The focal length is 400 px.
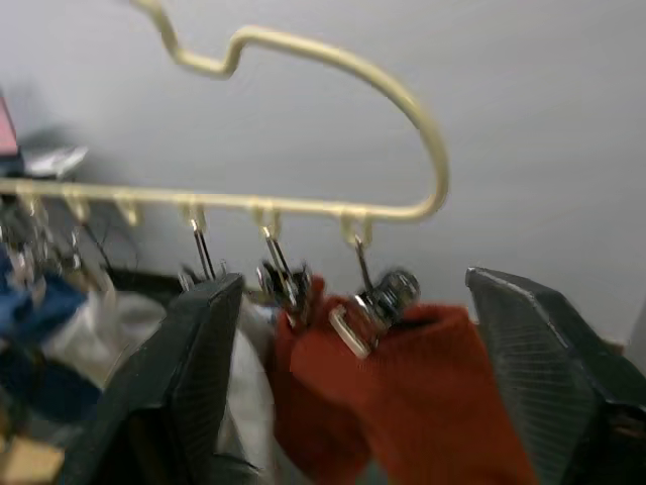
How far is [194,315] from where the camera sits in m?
0.08

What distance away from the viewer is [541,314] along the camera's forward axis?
0.07 meters

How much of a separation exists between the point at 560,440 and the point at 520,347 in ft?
0.06

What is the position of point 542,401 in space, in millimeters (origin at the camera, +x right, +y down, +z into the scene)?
(41, 30, 72)

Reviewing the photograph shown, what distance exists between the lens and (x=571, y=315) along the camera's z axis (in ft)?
0.24

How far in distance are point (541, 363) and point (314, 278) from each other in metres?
0.14

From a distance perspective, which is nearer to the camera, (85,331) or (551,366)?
(551,366)

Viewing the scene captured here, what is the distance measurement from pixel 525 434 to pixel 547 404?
12mm

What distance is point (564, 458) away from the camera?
6.7cm

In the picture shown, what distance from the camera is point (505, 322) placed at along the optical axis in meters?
0.09

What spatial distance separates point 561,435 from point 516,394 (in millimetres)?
13

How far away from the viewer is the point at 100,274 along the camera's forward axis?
0.25 meters

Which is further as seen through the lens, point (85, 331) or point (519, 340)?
point (85, 331)

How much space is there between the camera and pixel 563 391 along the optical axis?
67mm

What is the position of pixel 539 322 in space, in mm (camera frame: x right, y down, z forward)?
(41, 16, 74)

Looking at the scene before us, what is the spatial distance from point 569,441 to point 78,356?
260 millimetres

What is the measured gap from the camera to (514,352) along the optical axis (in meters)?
0.08

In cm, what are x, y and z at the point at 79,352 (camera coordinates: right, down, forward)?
(-14.8, 6.9, 23.7)

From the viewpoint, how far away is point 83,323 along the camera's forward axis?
0.23m

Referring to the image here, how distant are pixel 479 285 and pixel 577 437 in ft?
0.14
